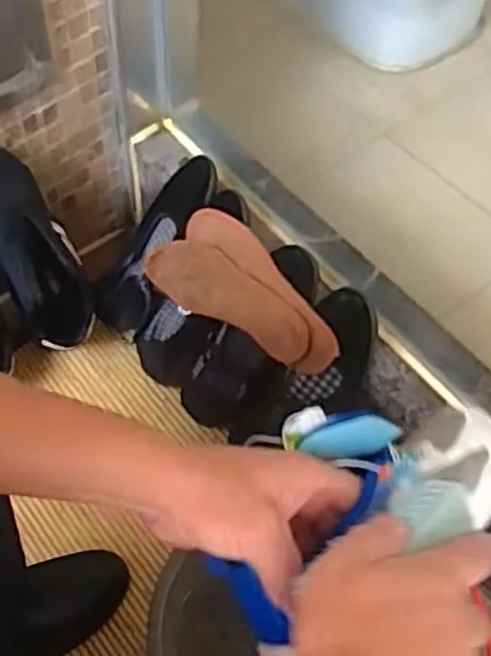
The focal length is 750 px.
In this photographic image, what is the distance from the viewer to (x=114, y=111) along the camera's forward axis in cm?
102.6

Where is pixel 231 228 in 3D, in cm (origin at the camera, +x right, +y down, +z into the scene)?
(-2.2, -10.5, 88.7)

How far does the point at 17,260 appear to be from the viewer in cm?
89.2

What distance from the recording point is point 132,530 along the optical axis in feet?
2.785

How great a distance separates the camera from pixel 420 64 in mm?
1379

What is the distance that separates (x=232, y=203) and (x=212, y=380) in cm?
20.1

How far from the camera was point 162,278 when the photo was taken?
3.065 feet

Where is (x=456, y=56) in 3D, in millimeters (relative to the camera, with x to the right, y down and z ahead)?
(320, -414, 1382)

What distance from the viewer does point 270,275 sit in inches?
33.57

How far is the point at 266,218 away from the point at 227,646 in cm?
51.2

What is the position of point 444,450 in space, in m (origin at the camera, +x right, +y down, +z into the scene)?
(0.132, 0.087, 0.530)

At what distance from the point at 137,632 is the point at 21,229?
1.600 ft

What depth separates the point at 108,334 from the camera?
3.291 ft

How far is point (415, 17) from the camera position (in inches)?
51.35

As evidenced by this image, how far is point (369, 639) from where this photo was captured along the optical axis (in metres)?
0.321

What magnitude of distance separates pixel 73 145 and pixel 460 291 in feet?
1.820
